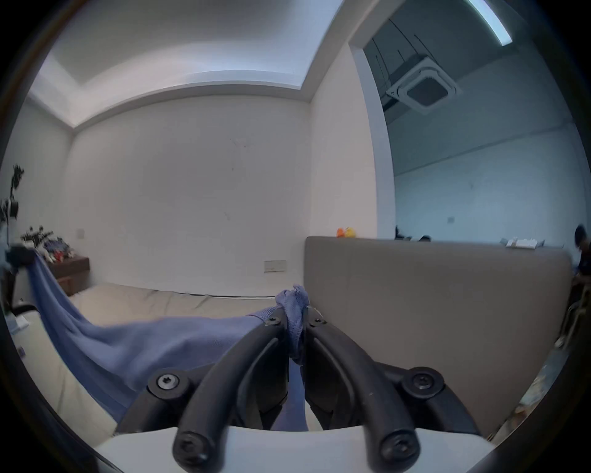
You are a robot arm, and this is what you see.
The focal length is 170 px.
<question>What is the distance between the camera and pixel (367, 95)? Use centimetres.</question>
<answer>Around 66.5 cm.</answer>
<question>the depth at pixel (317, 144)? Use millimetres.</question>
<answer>Around 1318 mm.</answer>
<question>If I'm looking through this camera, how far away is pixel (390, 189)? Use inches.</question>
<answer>Around 26.7 in.</answer>
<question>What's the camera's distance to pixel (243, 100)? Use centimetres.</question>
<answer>Around 130.3 cm.</answer>
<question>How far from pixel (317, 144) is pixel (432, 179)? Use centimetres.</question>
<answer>Around 375.0 cm.</answer>
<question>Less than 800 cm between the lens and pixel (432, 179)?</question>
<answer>Yes.</answer>
